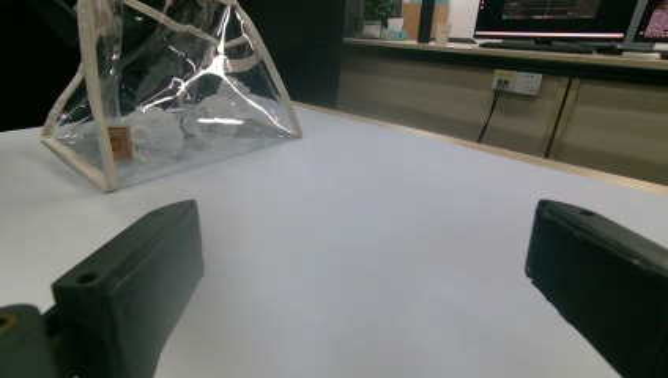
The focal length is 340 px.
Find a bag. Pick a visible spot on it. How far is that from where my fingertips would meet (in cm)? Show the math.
Where the fingertips would meet: pixel (360, 208), depth: about 11.2 cm
Bag: pixel (166, 95), depth: about 36.2 cm
Ahead = object depth - fingertip depth = 36.2 - 11.2 = 25.0 cm
Right of the fingertips: about -18.6 cm
Down from the fingertips: about -10.5 cm
Total distance = sqrt(ahead^2 + right^2 + down^2) = sqrt(25.0^2 + (-18.6)^2 + (-10.5)^2) = 32.9 cm
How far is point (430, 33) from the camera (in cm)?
188.6
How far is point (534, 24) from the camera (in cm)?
163.8
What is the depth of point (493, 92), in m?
1.470
